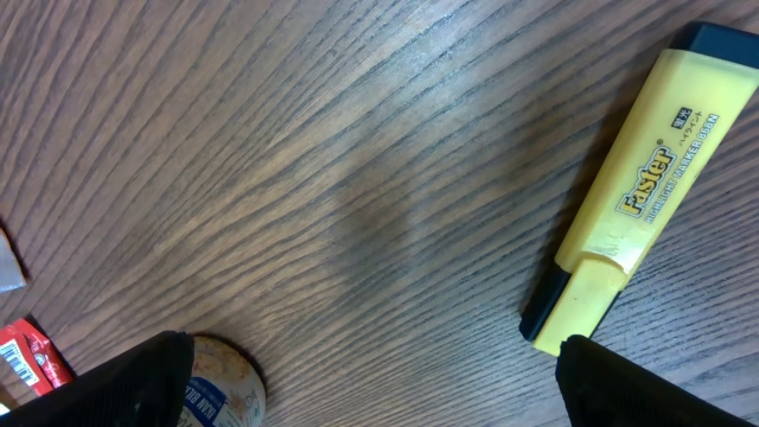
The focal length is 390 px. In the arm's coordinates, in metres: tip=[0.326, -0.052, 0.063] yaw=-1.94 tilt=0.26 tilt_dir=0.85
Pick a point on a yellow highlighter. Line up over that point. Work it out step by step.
Yellow highlighter: pixel (702, 81)
Going straight down, the gripper lands at: (419, 241)
Offset right in the image ≈ 0.079 m
Offset up in the image ≈ 0.064 m
Image right, in the arm's axes = (cos(yaw), sin(yaw)) = (cos(-1.94), sin(-1.94)) = (-0.361, -0.933)
Image up, in the arm's axes = (-sin(yaw), cos(yaw)) = (0.933, -0.361)
Move = offset right × image right + offset up × image up = 0.079 × (-0.361, -0.933) + 0.064 × (0.933, -0.361) = (0.031, -0.097) m
New position = tip + move = (0.326, -0.052) + (0.031, -0.097) = (0.357, -0.149) m
Distance to move = √(0.031² + (-0.097)²) = 0.102 m
Lined up before the move (within 0.02 m)? 0.102 ≥ 0.02, so no
